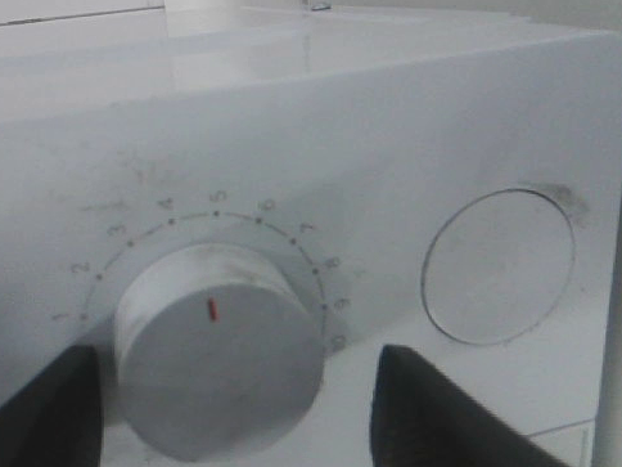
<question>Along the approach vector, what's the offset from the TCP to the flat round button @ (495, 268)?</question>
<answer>about 0.8 in</answer>
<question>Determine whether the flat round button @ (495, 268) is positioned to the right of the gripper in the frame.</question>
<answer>yes</answer>
